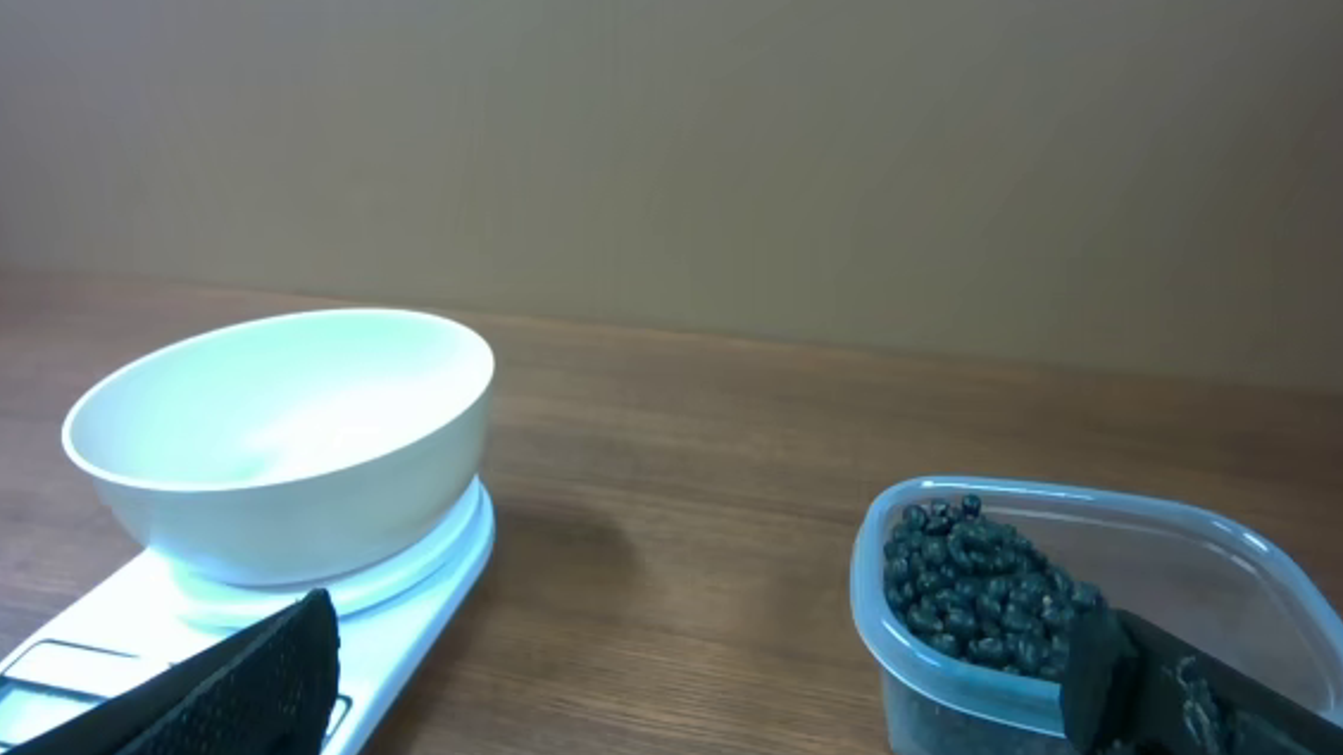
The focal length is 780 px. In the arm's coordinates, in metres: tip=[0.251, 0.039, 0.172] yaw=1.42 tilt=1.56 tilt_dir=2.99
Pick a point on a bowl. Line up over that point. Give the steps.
Bowl: at (282, 448)
Where the gripper would land: below the picture
Offset right in the picture ≈ -0.219 m
Offset up in the picture ≈ 0.262 m
Picture right, in the arm's axes = (cos(yaw), sin(yaw)) = (cos(1.42), sin(1.42)) = (0.150, 0.989)
Picture up, in the arm's axes = (-sin(yaw), cos(yaw)) = (-0.989, 0.150)
Move = offset right × picture right + offset up × picture up = -0.219 × (0.150, 0.989) + 0.262 × (-0.989, 0.150) = (-0.292, -0.177) m
Target = tip + move = (0.251, 0.039) + (-0.292, -0.177) = (-0.041, -0.138) m
Distance to move = √((-0.292)² + (-0.177)²) = 0.341 m
Lined up before moving (within 0.02 m)? 0.341 ≥ 0.02, so no
